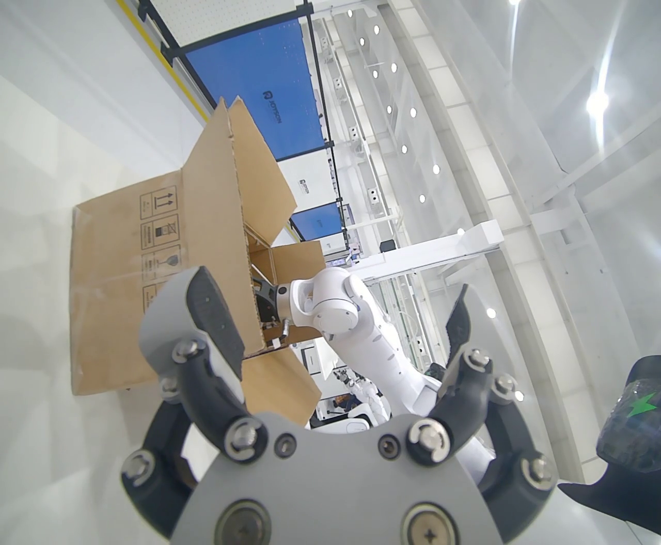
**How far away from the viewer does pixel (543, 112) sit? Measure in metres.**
3.612m

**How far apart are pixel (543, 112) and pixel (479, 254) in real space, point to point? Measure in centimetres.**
264.3cm

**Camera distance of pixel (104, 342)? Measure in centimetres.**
25.6cm

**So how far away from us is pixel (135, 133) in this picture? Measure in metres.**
1.303m

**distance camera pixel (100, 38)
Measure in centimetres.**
114.1cm

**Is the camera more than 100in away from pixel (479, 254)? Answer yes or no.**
yes

